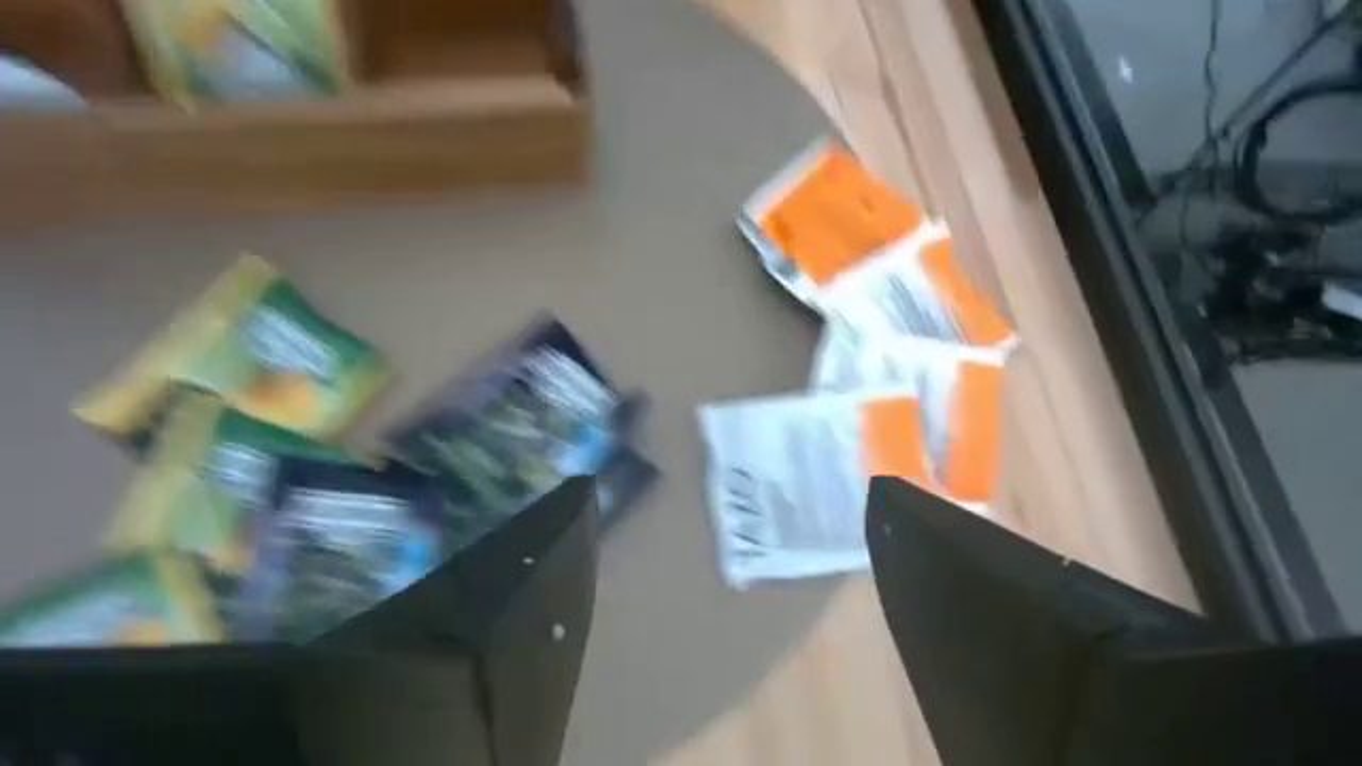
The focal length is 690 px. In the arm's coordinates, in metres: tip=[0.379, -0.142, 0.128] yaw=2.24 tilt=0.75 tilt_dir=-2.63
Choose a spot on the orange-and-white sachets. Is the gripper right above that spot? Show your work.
Orange-and-white sachets: pixel (873, 428)
Spot straight below the gripper: (645, 589)
Gap right in the image ≈ 0.081 m
Gap up in the image ≈ 0.056 m
Image right, in the arm's axes = (cos(yaw), sin(yaw)) = (cos(2.24), sin(2.24)) = (-0.620, 0.784)
Image up, in the arm's axes = (-sin(yaw), cos(yaw)) = (-0.784, -0.620)
Move = gap right × image right + gap up × image up = 0.081 × (-0.620, 0.784) + 0.056 × (-0.784, -0.620) = (-0.094, 0.029) m
Goal = tip + move = (0.379, -0.142) + (-0.094, 0.029) = (0.285, -0.113) m
Length of the move = √((-0.094)² + 0.029²) = 0.098 m
Lined up (within 0.02 m)? 0.098 ≥ 0.02, so no
